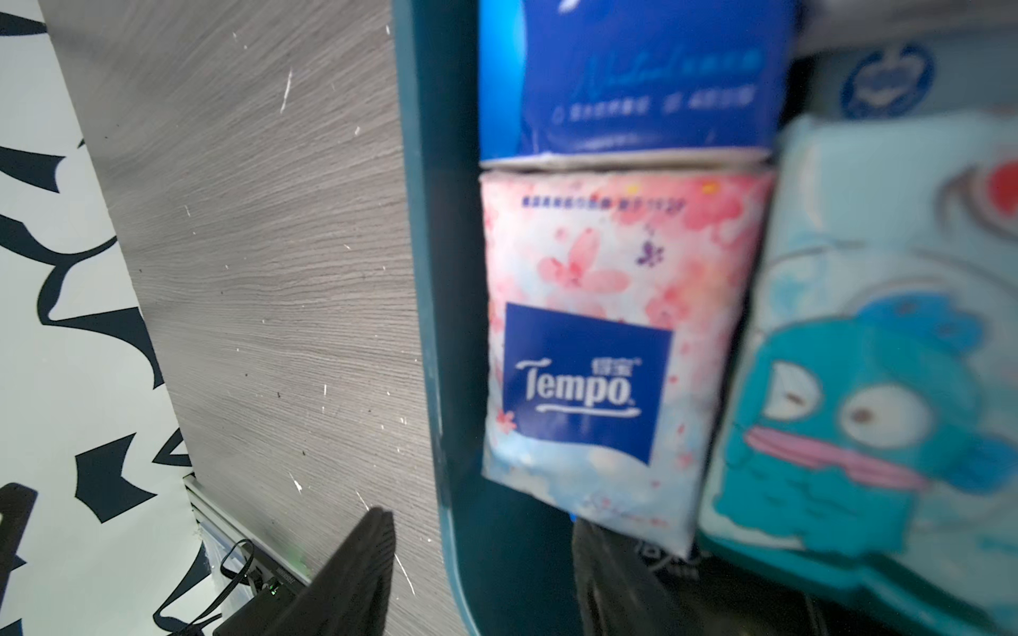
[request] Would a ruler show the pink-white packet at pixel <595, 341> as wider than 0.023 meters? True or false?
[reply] True
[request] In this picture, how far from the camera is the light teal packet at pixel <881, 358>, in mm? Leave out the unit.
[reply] 49
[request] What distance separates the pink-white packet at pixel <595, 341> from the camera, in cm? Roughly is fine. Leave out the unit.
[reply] 7
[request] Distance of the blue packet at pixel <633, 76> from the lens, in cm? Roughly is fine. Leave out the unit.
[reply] 6
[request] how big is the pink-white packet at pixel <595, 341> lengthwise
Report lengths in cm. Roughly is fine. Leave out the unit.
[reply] 7
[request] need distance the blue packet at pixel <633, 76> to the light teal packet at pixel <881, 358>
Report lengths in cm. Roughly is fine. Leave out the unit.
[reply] 5
